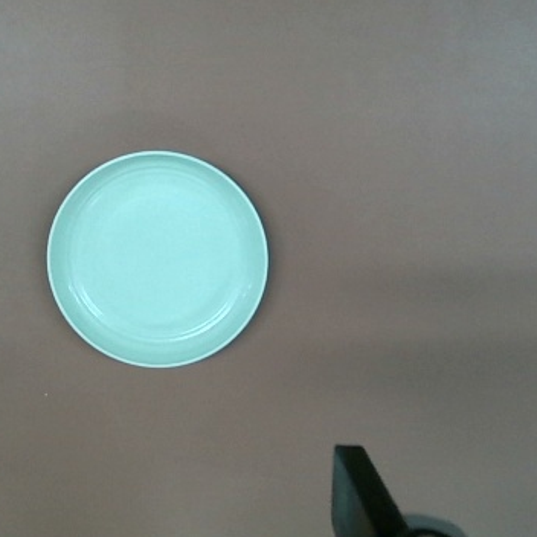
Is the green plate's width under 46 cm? Yes
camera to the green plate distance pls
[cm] 55.1
